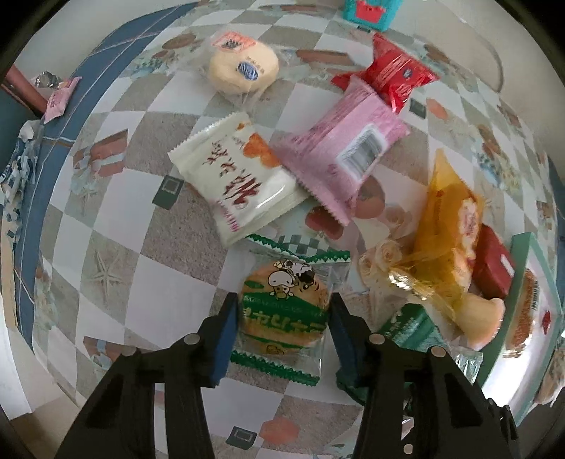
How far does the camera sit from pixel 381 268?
5.42 inches

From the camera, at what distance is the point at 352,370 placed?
0.216ft

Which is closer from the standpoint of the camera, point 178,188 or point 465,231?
point 465,231

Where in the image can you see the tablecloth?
(117, 219)

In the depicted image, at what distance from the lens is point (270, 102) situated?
0.153 m

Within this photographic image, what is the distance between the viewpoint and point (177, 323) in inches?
5.18

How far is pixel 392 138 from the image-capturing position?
119 millimetres

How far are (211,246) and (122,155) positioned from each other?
0.130 m

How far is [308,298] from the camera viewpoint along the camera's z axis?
0.104m

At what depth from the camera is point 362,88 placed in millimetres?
123

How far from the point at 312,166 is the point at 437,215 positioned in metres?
0.086

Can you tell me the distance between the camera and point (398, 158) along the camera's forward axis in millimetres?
148

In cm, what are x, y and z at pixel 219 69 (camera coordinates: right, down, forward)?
(-4.8, -13.3, 12.2)

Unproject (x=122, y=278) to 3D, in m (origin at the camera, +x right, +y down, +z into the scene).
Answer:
(-0.124, 0.028, 0.134)

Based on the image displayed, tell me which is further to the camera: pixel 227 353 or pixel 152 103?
pixel 152 103

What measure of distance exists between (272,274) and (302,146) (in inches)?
2.86

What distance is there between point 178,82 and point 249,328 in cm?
23.0

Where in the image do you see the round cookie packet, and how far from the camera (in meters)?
(283, 314), 0.102 meters

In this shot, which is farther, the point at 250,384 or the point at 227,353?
the point at 250,384
